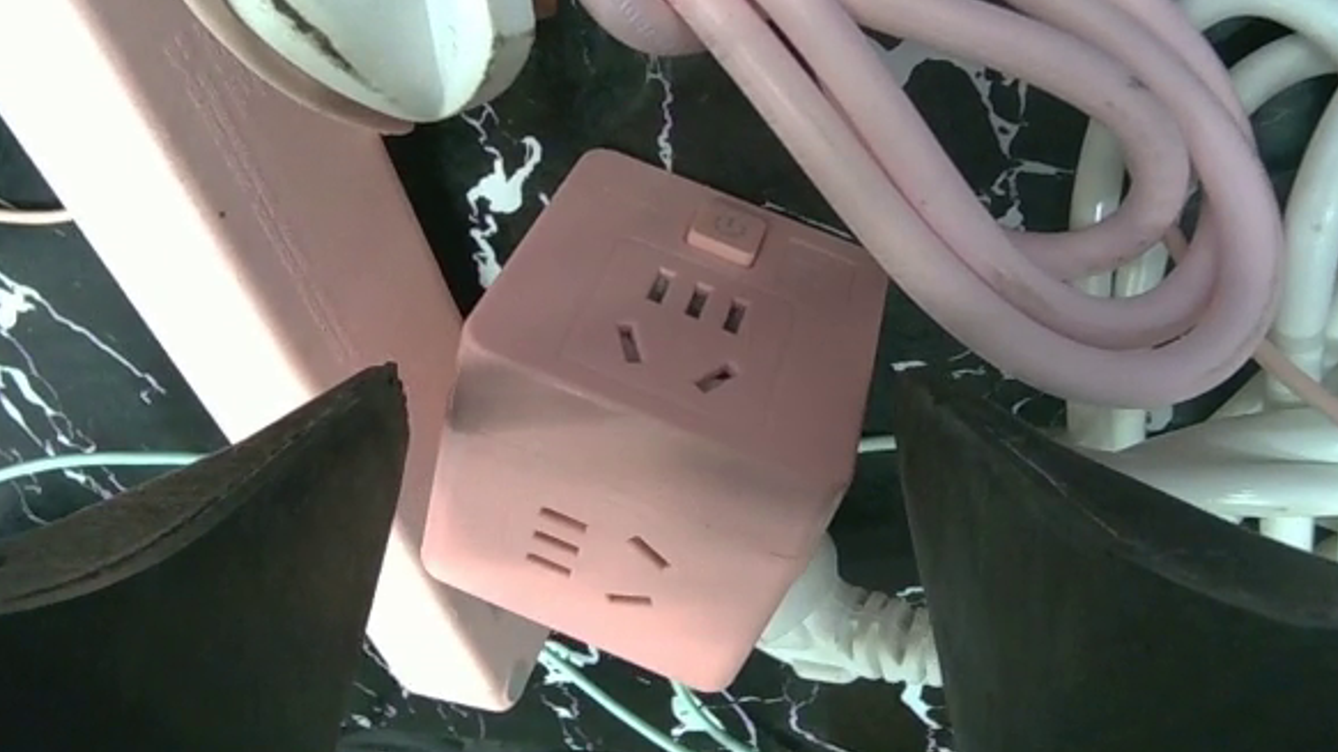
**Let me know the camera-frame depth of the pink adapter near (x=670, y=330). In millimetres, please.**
148

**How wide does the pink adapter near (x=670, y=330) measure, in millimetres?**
57

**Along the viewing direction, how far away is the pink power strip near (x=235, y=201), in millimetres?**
148

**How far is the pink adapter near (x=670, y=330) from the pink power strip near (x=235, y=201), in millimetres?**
67

